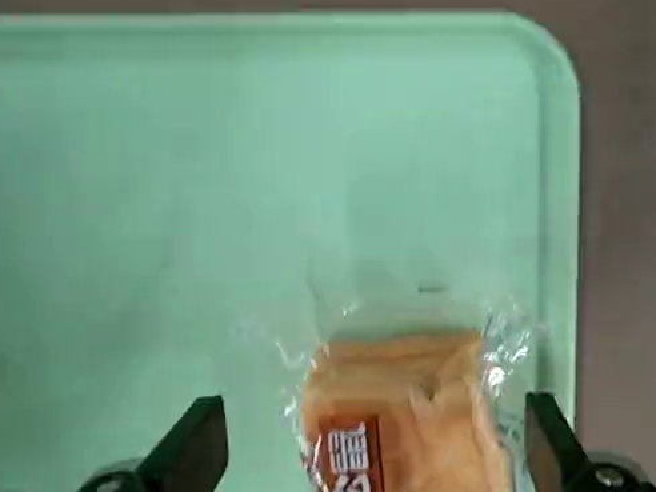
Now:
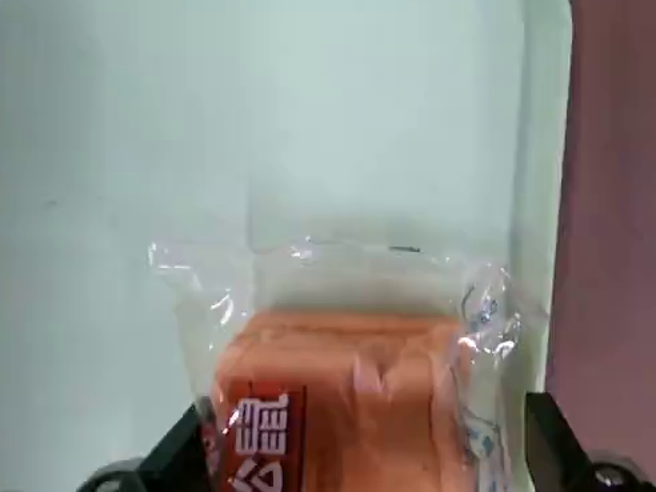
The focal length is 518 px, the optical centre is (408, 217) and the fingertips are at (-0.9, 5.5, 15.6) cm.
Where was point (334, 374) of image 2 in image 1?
[395, 403]
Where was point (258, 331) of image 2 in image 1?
[327, 369]
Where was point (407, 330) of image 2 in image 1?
[441, 350]
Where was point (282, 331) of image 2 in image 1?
[343, 363]
